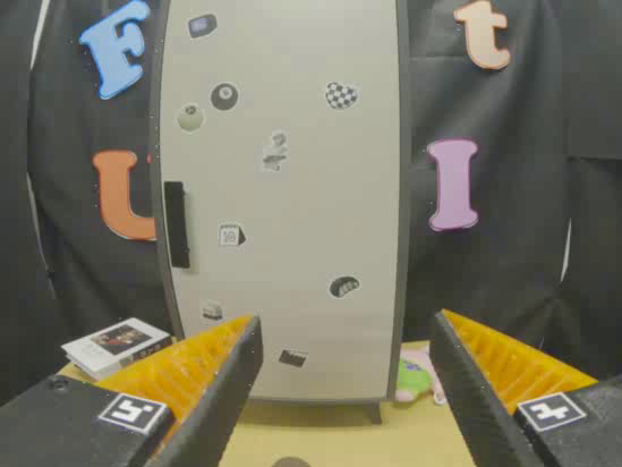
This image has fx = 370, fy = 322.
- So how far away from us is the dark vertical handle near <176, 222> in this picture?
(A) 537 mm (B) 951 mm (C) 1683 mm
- A
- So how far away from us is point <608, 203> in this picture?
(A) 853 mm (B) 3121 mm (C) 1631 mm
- A
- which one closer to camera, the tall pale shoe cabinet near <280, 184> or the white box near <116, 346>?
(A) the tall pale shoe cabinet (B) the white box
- A
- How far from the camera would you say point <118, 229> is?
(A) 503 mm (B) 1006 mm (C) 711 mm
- B
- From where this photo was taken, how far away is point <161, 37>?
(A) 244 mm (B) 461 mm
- B
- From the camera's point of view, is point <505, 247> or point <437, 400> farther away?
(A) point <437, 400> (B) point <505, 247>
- B
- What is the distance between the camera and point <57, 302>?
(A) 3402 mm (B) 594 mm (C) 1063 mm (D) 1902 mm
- C
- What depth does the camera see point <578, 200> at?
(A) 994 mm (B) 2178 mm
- A
